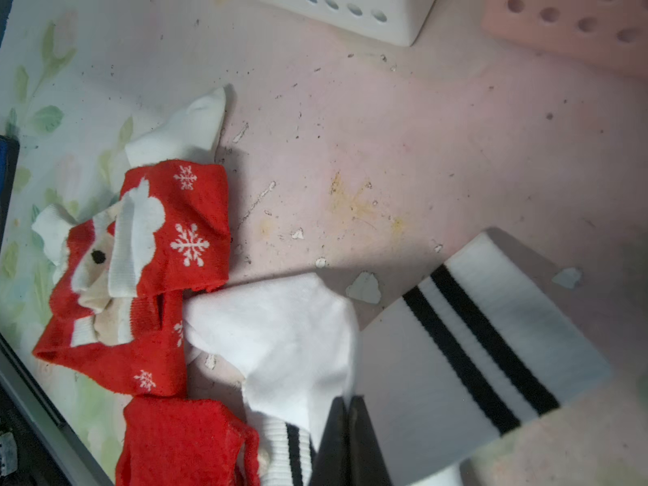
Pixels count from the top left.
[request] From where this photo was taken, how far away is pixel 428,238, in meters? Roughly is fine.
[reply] 0.15
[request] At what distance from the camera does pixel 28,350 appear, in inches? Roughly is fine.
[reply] 11
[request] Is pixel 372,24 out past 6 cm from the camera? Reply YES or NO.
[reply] YES
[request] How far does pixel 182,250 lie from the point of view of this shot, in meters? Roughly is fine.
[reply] 0.17
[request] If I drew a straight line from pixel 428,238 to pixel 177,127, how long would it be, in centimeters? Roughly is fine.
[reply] 19
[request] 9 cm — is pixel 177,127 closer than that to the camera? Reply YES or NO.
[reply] NO
